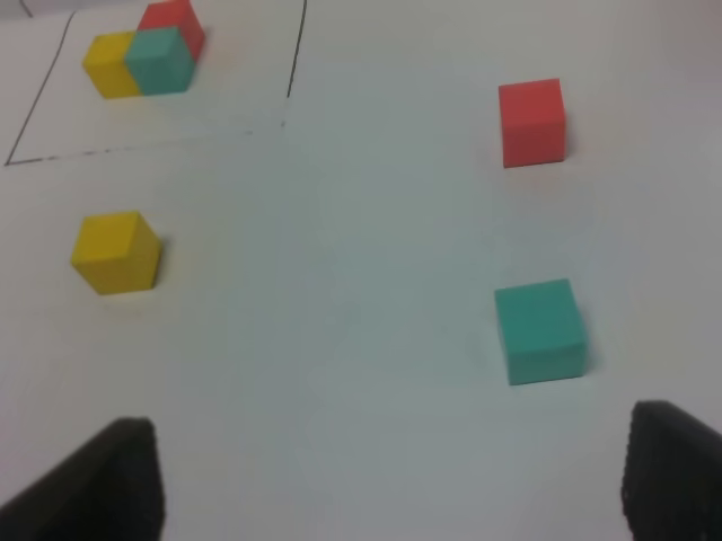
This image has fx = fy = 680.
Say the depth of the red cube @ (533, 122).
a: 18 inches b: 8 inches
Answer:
a
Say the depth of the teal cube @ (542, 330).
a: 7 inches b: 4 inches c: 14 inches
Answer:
c
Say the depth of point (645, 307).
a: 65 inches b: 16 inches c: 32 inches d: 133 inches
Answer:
b
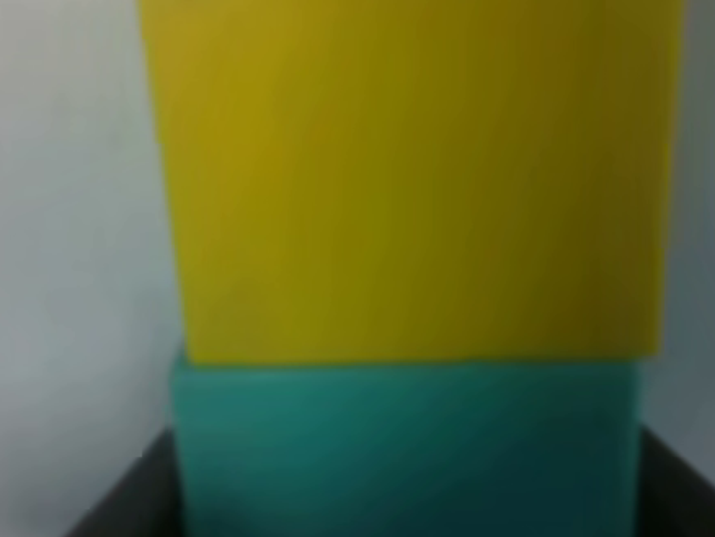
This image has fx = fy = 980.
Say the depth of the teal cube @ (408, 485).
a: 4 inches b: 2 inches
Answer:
a
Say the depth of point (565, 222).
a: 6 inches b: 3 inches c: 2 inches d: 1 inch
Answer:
b
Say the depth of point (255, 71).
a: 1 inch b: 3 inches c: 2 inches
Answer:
b
